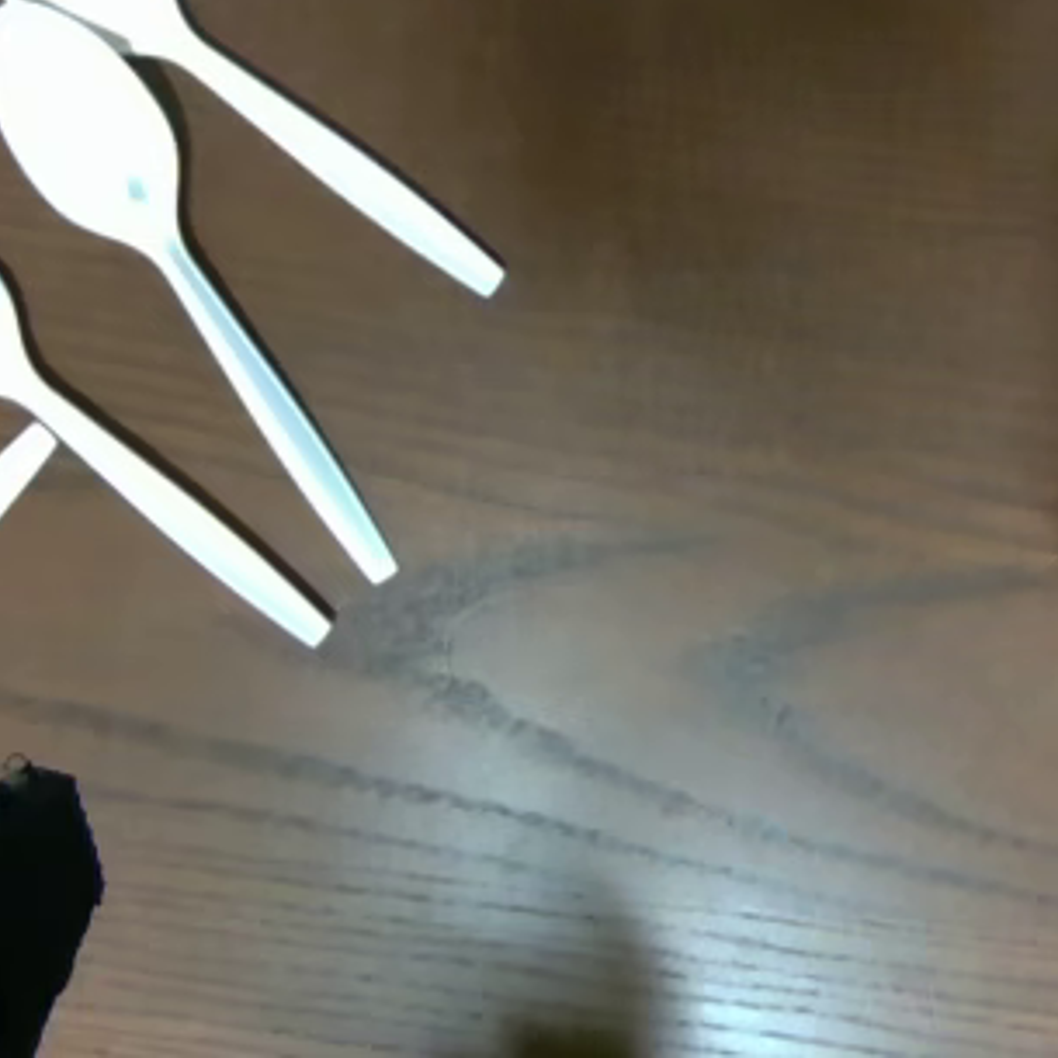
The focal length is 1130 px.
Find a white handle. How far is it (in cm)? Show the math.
Position in the image: (150, 490)
Opposite edges: (33, 394), (321, 634)
Apparent size = sqrt((321 - 33)^2 + (634 - 394)^2) = 375 px
True size ≈ 9.7 cm
Depth = focal length * true size / apparent size = 1130 * 9.7 / 375 = 29.2 cm
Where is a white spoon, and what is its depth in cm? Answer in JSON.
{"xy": [88, 133], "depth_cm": 28.1}
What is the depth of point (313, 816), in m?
0.297
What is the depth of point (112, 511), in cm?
29.4
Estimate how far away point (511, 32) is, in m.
0.284
